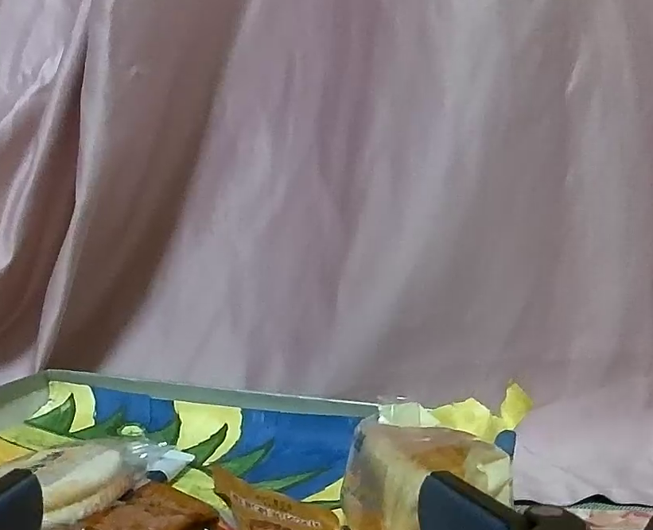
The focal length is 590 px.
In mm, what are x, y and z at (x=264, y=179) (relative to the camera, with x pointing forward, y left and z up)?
(509, 53, 74)

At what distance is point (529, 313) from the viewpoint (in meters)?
0.452

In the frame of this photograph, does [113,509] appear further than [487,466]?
Yes

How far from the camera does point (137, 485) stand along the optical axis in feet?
0.719

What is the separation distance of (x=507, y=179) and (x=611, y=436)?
0.233 m

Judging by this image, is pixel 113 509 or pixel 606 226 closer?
pixel 113 509

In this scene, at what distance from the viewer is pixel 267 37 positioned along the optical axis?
52.2 cm

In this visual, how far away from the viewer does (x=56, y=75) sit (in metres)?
0.432

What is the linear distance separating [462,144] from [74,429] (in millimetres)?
355

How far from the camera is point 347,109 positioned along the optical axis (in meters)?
0.468

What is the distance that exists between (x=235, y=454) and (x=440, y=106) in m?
0.287

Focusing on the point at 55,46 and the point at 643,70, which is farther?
the point at 55,46

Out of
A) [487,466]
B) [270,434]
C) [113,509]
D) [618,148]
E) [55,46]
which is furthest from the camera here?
[55,46]

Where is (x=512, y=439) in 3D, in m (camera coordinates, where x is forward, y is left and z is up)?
(0.303, -0.105, -0.092)

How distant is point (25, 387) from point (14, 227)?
0.127 metres

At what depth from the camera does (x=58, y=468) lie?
208mm

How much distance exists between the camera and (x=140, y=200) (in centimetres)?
49.9

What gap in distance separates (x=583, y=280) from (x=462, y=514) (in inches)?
15.11

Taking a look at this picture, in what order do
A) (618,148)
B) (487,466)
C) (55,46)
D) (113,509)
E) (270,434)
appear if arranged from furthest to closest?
(55,46) > (618,148) > (270,434) > (113,509) > (487,466)

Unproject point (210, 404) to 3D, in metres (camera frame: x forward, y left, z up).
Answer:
(0.402, 0.081, -0.099)

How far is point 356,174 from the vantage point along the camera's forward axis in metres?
0.458

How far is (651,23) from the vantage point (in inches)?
16.33

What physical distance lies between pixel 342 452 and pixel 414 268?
0.508ft
